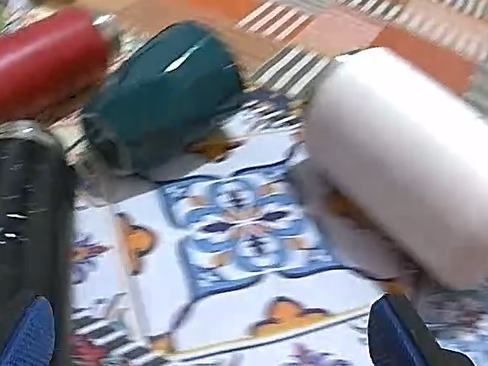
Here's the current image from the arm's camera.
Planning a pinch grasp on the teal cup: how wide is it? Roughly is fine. I'd say 63 millimeters.
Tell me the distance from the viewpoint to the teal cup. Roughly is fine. About 287 millimeters from the camera.
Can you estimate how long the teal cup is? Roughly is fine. My estimate is 98 millimeters.
